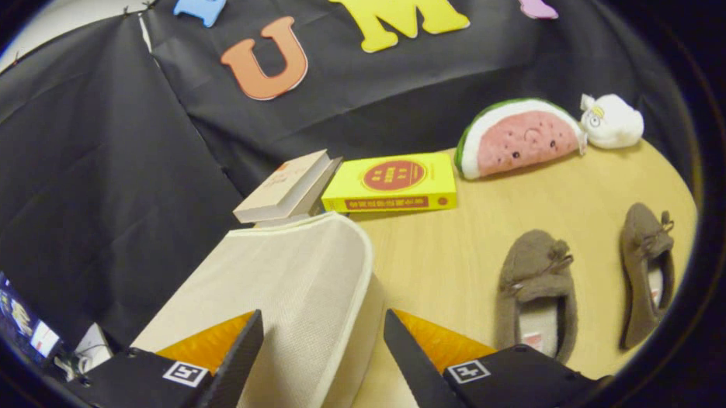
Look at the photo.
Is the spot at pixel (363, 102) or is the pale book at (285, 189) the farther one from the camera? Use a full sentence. Out of the spot at pixel (363, 102) and the pale book at (285, 189), the one further from the camera is the spot at pixel (363, 102).
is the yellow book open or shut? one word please shut
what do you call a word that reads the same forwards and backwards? it's called a palindrome.
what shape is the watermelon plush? it's roughly a half circle, like a slice.
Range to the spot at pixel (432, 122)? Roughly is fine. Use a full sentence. Judging by eye, the spot at pixel (432, 122) is 28 inches from the camera.
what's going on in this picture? a gripper is over a light wooden table with a beige fabric item, some books, a watermelon plush, a small white plush and a pair of brown shoes, with black cloth and colorful letters behind.
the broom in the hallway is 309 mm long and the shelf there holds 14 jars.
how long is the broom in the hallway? the broom is 309 mm long.
